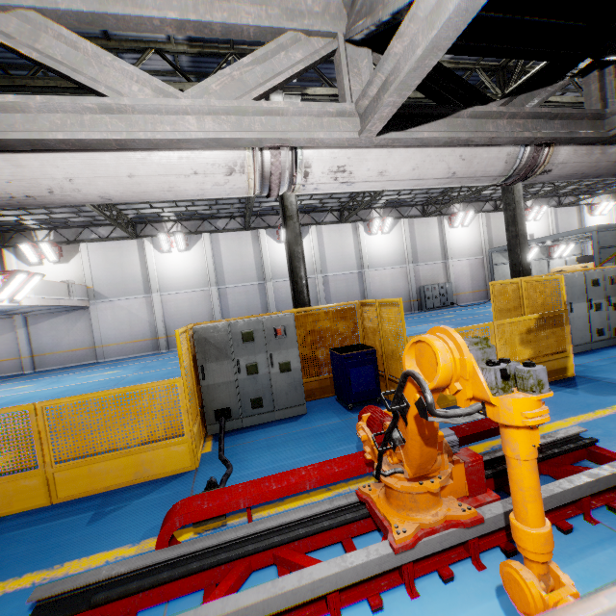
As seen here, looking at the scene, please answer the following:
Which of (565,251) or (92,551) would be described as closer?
(92,551)

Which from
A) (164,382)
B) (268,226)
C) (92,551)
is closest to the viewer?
(92,551)

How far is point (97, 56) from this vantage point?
152cm

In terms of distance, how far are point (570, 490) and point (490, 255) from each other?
89.1 ft

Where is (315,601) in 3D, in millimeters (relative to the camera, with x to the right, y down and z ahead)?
(57, 2316, 2434)

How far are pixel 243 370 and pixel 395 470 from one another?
13.6 ft

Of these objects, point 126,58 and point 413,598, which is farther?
point 126,58

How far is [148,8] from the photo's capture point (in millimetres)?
1582

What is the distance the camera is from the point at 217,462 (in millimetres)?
5066

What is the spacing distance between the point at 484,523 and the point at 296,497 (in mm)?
2148

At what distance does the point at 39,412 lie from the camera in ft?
14.5

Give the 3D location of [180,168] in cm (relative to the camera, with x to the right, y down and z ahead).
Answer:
(-73, -79, 176)

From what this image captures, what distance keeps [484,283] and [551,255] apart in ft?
20.0

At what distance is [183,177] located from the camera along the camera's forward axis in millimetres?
1795

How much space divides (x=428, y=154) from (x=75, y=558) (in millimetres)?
5222

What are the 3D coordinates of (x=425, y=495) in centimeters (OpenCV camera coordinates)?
(102, 163, 267)

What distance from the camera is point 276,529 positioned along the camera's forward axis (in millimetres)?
3047

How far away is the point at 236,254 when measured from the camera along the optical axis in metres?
22.8

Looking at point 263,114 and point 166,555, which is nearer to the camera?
point 263,114

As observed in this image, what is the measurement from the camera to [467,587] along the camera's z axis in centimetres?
249

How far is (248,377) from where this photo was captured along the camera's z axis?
637cm

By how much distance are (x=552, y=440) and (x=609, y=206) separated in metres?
40.0

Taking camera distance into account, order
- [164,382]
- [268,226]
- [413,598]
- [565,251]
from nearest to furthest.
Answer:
[413,598]
[164,382]
[268,226]
[565,251]
